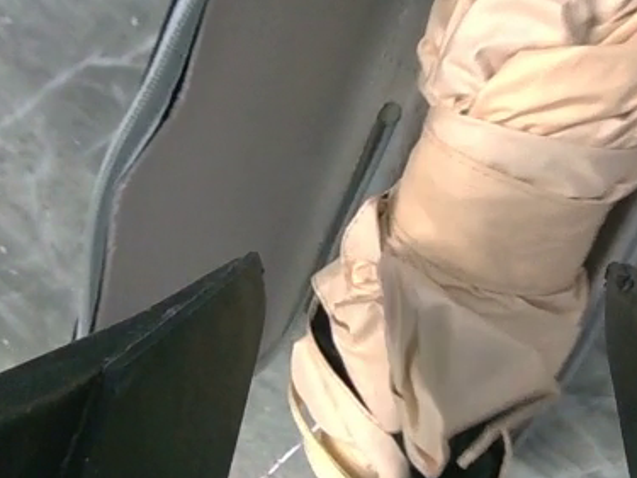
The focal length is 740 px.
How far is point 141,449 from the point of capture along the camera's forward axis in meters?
0.101

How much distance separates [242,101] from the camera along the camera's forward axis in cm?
19.4

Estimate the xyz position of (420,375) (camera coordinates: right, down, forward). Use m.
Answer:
(0.026, 0.034, 0.185)

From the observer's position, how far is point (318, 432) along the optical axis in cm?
22.6

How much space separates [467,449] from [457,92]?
0.302ft

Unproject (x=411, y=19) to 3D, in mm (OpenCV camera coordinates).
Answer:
(28, -67, 219)

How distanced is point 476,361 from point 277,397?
0.448ft

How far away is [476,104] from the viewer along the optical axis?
173mm

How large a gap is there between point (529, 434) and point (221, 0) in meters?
0.182

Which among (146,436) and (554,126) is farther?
(554,126)

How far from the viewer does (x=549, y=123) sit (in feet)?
0.545

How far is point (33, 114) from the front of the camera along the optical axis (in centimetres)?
32.4

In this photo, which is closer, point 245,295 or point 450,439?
point 245,295

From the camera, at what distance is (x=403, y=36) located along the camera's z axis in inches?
8.76

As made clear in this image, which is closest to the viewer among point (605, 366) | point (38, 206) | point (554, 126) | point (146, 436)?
point (146, 436)

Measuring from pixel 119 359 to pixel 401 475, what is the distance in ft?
0.417

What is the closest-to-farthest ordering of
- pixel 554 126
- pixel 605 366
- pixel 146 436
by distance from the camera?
pixel 146 436 → pixel 554 126 → pixel 605 366

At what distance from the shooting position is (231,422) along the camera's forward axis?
0.137 m

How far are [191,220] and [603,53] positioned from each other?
0.119m

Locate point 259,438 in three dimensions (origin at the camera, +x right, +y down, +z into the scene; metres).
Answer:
(-0.022, 0.080, 0.316)

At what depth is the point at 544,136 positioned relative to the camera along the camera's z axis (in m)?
0.168

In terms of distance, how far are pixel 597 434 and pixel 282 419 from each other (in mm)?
124

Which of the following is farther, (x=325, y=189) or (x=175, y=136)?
(x=325, y=189)
